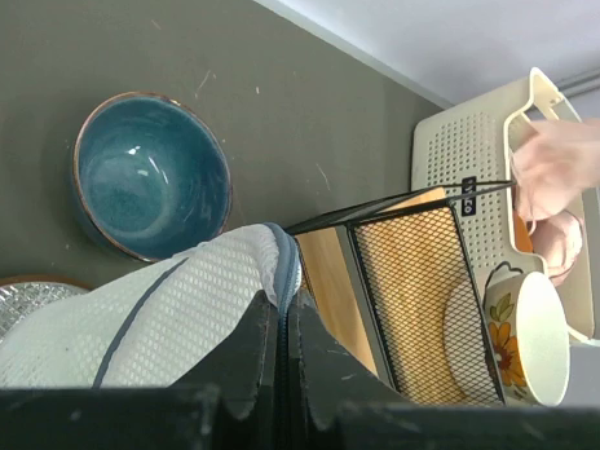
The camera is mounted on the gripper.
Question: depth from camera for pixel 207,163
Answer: 45.1 centimeters

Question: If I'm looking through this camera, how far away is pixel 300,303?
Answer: 12.8 centimeters

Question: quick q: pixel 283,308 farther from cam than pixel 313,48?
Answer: no

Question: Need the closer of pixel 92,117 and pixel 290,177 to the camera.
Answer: pixel 92,117

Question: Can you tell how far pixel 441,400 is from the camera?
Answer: 44.4 centimeters

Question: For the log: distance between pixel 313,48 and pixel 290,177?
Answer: 20.1 centimeters

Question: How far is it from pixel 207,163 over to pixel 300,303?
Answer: 34.2 centimeters

